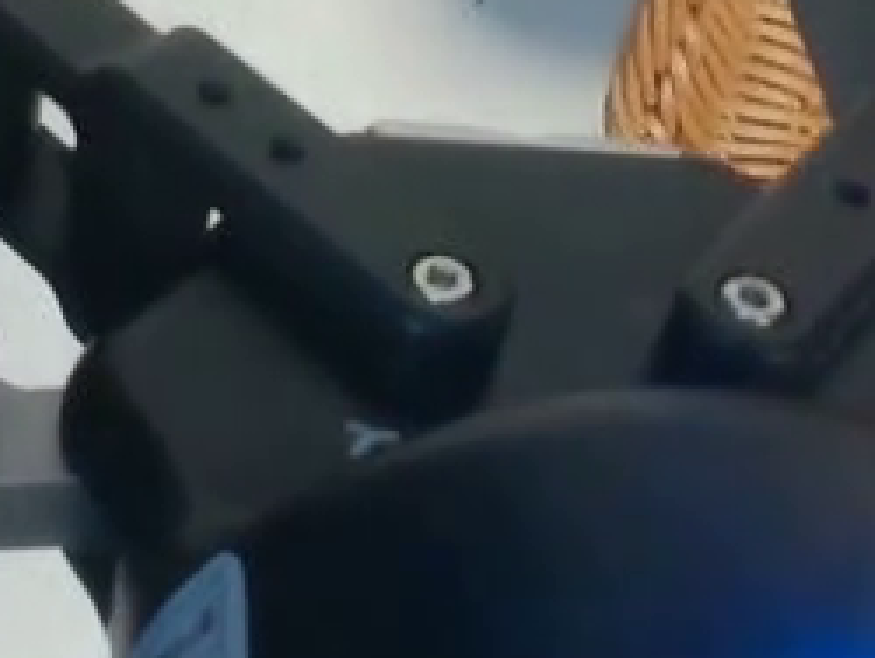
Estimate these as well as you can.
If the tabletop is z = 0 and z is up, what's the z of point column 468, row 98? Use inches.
0.0
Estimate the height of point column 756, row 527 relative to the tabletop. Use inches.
11.6
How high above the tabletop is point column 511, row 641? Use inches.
11.8
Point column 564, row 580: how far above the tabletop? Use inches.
11.7
